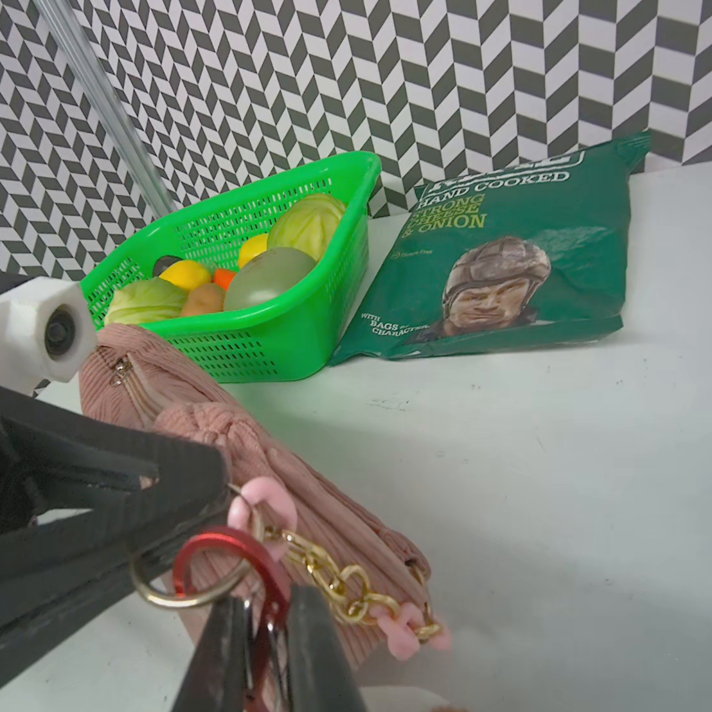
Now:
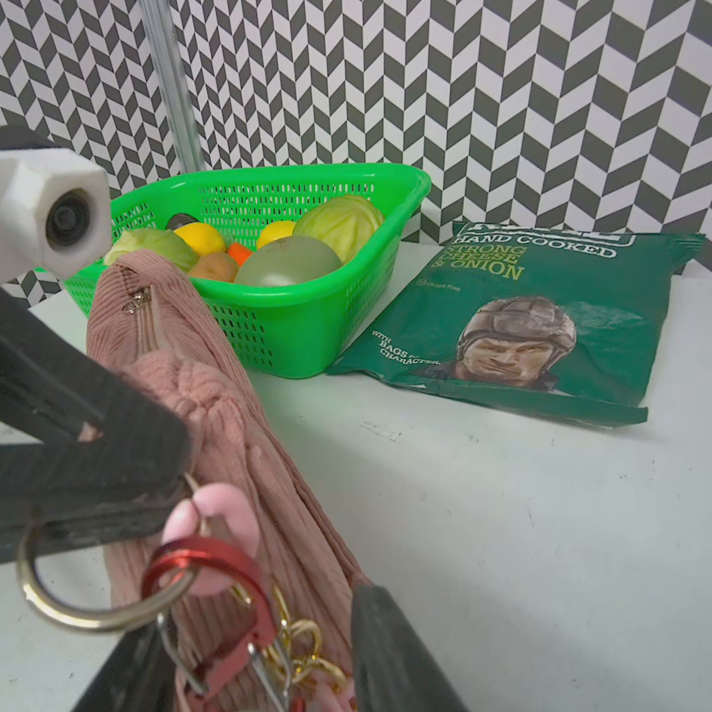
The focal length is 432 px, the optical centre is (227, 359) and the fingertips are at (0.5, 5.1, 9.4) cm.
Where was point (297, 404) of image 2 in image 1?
[308, 402]
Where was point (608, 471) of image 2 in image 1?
[604, 381]
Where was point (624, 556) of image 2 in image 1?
[632, 455]
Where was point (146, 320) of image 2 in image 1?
[135, 385]
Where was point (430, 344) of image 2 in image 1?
[416, 310]
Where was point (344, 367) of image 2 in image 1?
[344, 355]
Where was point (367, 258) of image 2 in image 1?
[336, 251]
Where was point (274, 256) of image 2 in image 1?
[253, 275]
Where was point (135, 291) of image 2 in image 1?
[115, 363]
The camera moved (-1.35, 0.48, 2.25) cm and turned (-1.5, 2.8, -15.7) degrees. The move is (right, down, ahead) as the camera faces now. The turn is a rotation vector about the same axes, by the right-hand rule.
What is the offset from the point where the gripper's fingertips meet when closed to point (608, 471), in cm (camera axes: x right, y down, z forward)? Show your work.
Match in image 1: (604, 381)
Lens distortion: small
With the camera's turn undone = (604, 381) rotated by (1.5, -2.8, 15.7) degrees = (550, 463)
Disparity in x = 550 − 608 = -58 px
Pixels from centre = 550 − 227 = 323 px
Depth = (focal length × move right − pixels from centre × move ahead) ÷ disparity = (432 × (-1.35) − 323 × 2.25) ÷ (-58) = (-583.2 − 726.75) ÷ (-58) = -1309.95 ÷ (-58) = 22.6 cm
Right of the camera ≈ 19.9 cm
Down from the camera ≈ 5.5 cm
Offset = (right, down, depth) − fingertips = (19.9, 5.5, 22.6) − (0.5, 5.1, 9.4) = (19.4, 0.4, 13.2) cm
Is that point where the fingertips would close? no
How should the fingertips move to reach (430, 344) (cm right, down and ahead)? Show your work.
Match in image 1: (416, 310)
Lens distortion: small
With the camera's turn undone = (416, 310) rotated by (1.5, -2.8, 15.7) degrees = (399, 349)
Disparity in x = 399 − 430 = -31 px
Pixels from centre = 399 − 227 = 172 px
Depth = (focal length × move right − pixels from centre × move ahead) ÷ disparity = (432 × (-1.35) − 172 × 2.25) ÷ (-31) = (-583.2 − 387) ÷ (-31) = -970.2 ÷ (-31) = 31.3 cm
Right of the camera = (x − centre x) × depth ÷ focal length = (430 − 227) × 31.3 ÷ 432 = 14.7 cm
Down from the camera = (y − centre y) × depth ÷ focal length = (344 − 359) × 31.3 ÷ 432 = -1.1 cm
Offset = (right, down, depth) − fingertips = (14.7, -1.1, 31.3) − (0.5, 5.1, 9.4) = (14.2, -6.2, 21.9) cm
Is that point where the fingertips would close? no
